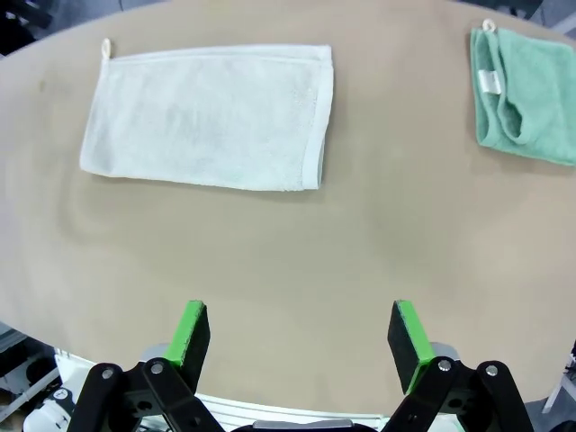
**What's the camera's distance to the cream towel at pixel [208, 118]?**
Around 391 millimeters

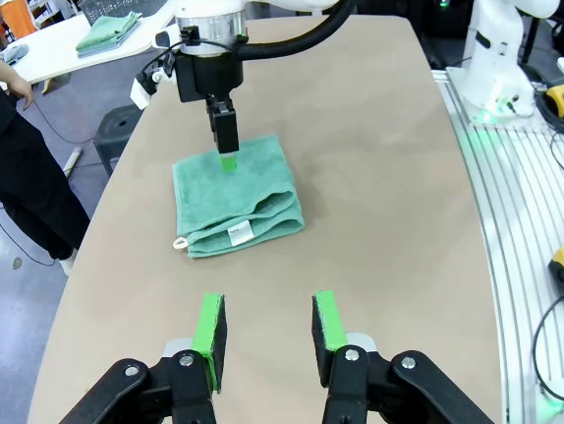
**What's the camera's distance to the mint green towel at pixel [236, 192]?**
Around 499 millimeters

